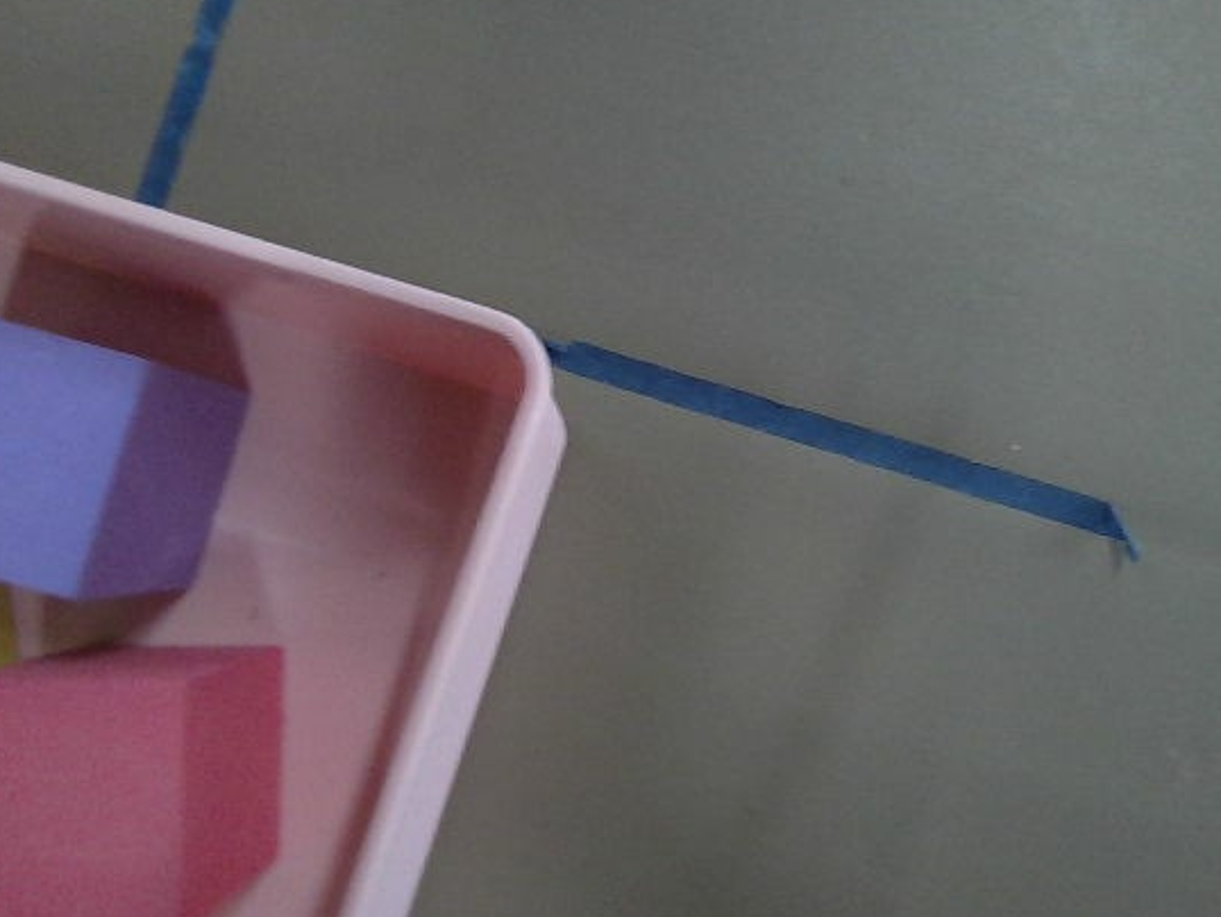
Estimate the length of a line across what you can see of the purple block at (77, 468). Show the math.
Physical size ≈ 6.1 cm
Opposite edges: (45, 590), (110, 349)
Size in the image = √((110 − 45)² + (590 − 349)²) = 250 px
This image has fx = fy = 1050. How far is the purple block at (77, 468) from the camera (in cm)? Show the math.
Distance from the camera = focal length × physical size / size in the image = 1050 × 6.1 / 250 = 25.6 cm
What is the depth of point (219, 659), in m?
0.28
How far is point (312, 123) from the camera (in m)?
0.32
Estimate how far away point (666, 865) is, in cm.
31.0
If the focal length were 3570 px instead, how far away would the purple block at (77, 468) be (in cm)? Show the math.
Distance from the camera = focal length × physical size / size in the image = 3570 × 6.1 / 250 = 87.1 cm
